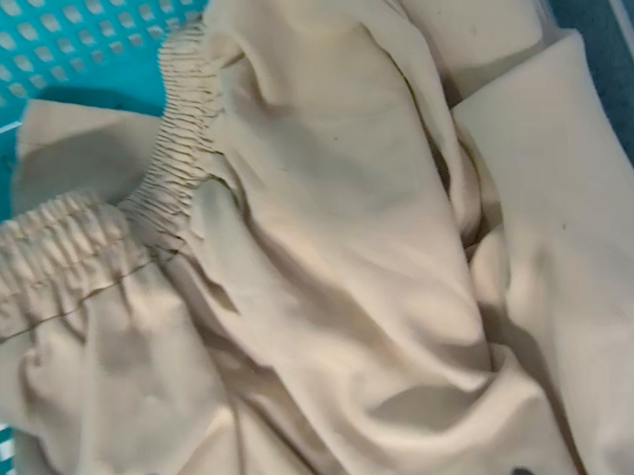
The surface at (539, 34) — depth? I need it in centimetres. Looks like 17 cm.
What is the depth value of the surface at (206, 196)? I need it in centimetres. Approximately 23 cm.
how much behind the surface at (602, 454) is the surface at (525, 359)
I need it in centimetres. Close to 3 cm.
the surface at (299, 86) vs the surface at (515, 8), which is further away I think the surface at (299, 86).
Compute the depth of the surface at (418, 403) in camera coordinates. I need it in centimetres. The surface at (418, 403) sits about 18 cm away.
